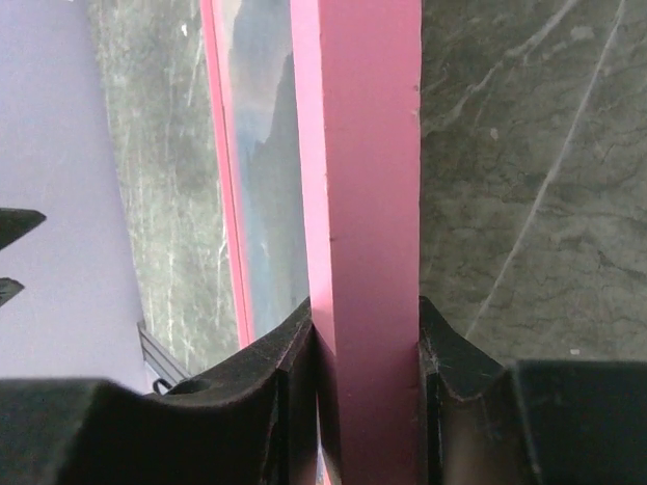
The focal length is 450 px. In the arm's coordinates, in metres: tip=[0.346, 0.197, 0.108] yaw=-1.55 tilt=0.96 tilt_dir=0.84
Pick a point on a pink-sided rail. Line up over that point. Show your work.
Pink-sided rail: at (354, 36)
Spot straight below the gripper: (528, 248)
Error right in the picture ≈ 0.033 m (measured in the arm's xy plane; from this camera angle, the point appears left of the landing spot)
Error up in the picture ≈ 0.073 m
Picture right, in the arm's axes = (cos(yaw), sin(yaw)) = (cos(-1.55), sin(-1.55)) = (0.021, -1.000)
Picture up, in the arm's axes = (-sin(yaw), cos(yaw)) = (1.000, 0.021)
Move = error right × picture right + error up × picture up = 0.033 × (0.021, -1.000) + 0.073 × (1.000, 0.021) = (0.074, -0.031) m
Goal = tip + move = (0.346, 0.197) + (0.074, -0.031) = (0.420, 0.166) m
Length of the move = √(0.074² + (-0.031)²) = 0.080 m
Lined up already (within 0.02 m)? 0.080 ≥ 0.02, so no
